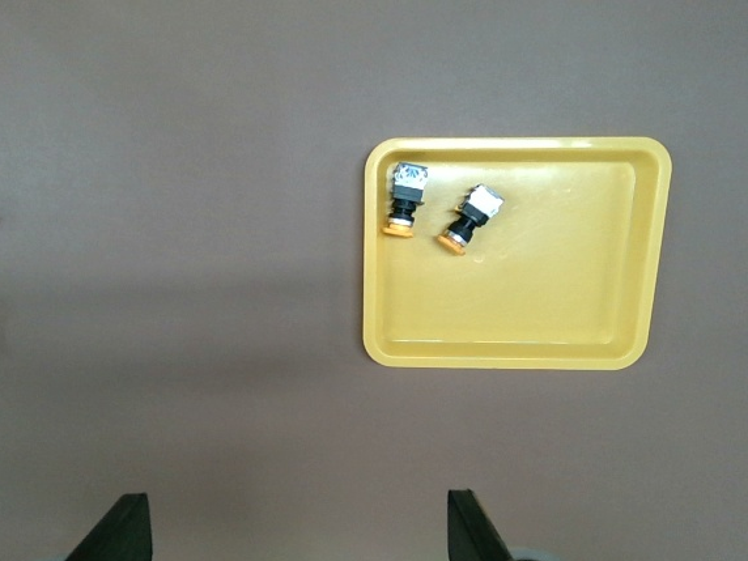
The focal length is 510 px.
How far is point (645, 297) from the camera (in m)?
0.582
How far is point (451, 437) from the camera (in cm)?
65.8
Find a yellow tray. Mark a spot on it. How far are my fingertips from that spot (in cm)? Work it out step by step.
Where the fingertips would meet: pixel (299, 500), depth ≈ 16.4 cm
Yellow tray: pixel (552, 287), depth ≈ 60.9 cm
Forward = object depth - fingertip depth = 60.9 - 16.4 = 44.5 cm
Right of the fingertips ≈ 27.6 cm
Down from the fingertips ≈ -9.5 cm
Straight-line distance = √(forward² + right² + down²) = √(44.5² + 27.6² + (-9.5)²) = 53.2 cm
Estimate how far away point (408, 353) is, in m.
0.617
